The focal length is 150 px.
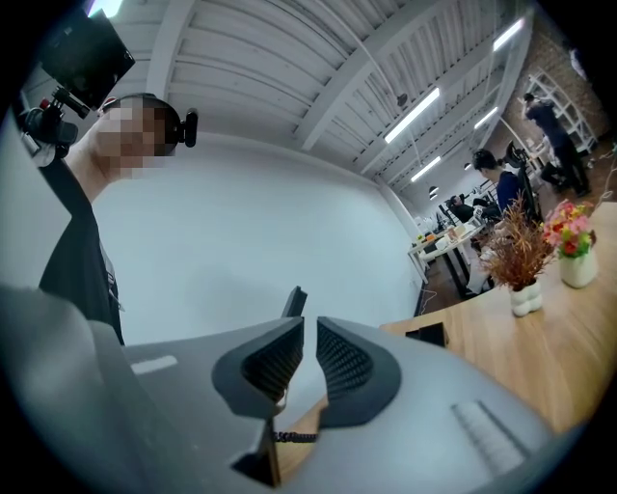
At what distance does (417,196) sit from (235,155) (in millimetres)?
7294

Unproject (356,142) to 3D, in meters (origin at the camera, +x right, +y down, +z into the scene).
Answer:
(0.878, -1.987, 2.390)

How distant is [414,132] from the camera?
104.13 inches

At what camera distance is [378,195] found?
3412mm

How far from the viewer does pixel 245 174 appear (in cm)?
111.3

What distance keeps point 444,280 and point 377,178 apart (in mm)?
3292

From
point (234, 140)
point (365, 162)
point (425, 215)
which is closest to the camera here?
point (234, 140)

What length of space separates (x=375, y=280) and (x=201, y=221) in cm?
157.6

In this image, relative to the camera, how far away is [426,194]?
532.3 centimetres

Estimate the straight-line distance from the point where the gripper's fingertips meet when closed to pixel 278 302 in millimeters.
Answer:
735

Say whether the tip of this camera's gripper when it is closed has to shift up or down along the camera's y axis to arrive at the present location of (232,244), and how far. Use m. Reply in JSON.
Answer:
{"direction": "up", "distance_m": 0.059}

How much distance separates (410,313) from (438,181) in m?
6.444

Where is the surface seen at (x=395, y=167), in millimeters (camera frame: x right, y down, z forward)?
(2508, -2303, 3629)

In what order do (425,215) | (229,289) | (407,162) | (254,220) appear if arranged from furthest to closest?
(425,215) > (407,162) > (254,220) > (229,289)

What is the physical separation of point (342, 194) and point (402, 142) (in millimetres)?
2803

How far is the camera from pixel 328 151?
235.7 centimetres

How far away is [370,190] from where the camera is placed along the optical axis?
10.429 feet

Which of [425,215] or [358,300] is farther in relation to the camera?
[425,215]

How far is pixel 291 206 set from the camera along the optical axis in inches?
48.61

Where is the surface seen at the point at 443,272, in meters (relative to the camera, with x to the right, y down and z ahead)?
(2.594, 0.526, 2.221)

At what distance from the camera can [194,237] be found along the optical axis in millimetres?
661

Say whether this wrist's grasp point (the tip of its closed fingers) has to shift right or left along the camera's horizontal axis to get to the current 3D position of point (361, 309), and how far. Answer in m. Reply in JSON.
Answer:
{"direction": "right", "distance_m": 0.423}

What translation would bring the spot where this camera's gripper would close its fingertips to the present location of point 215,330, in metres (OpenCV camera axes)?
(-0.418, 0.327, 0.423)

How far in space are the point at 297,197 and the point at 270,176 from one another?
1.094 ft

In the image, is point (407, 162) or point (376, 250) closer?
point (376, 250)

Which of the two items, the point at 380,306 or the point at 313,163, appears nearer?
the point at 380,306

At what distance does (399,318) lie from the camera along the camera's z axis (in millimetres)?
1365
